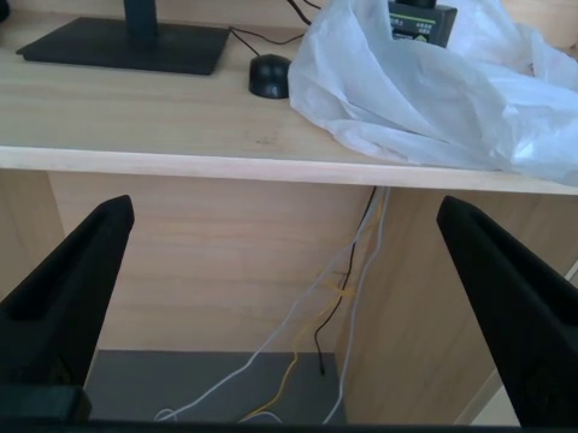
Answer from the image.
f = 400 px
How much is the distance from the spot at (385, 143) to the spot at (399, 378)? Measure in centimetres.
Answer: Best guess: 63.6 cm.
Work out which of the spot at (371, 288) and the spot at (143, 73) is closer to the camera.
Answer: The spot at (143, 73) is closer.
Estimate depth: the spot at (464, 356). Measure in centimetres.
Answer: It's about 60.1 cm away.
distance camera the spot at (385, 143)
Measure in centimetres.
Answer: Around 31.1 cm.
Camera distance of the spot at (387, 415)? Measure in centimetres.
Answer: Close to 84.8 cm.
What's the distance to the spot at (399, 378) from the camera position? Measure in centimetres.
Answer: I'd estimate 79.9 cm.
